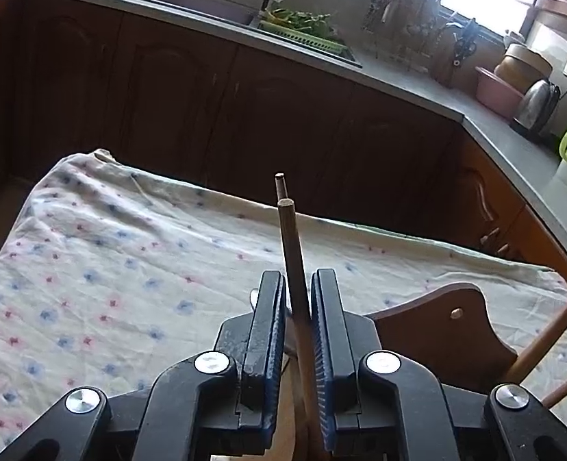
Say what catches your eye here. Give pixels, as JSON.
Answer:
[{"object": "wooden chopstick", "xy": [293, 274]}, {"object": "sink", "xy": [203, 1]}]

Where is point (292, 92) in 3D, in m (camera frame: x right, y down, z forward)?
(0.023, -0.391, 1.155)

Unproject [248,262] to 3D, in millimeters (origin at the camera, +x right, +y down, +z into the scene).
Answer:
(-36, 32, 430)

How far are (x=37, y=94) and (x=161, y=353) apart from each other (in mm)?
1204

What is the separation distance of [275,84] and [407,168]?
0.494 meters

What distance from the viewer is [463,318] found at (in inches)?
7.66

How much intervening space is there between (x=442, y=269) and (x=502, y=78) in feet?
4.125

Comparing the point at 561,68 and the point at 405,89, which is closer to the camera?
the point at 405,89

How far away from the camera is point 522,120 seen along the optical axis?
128.4cm

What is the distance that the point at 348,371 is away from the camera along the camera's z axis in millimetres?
83

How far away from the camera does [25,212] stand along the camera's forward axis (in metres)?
0.373

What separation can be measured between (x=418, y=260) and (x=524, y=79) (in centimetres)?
123.9

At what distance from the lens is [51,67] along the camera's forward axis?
3.582ft

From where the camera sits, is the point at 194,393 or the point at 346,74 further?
the point at 346,74

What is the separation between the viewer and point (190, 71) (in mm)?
1118

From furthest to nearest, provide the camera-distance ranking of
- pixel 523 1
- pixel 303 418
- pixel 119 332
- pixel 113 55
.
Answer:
pixel 523 1
pixel 113 55
pixel 119 332
pixel 303 418

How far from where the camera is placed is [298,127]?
1.220 m

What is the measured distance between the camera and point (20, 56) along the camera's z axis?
1062 mm
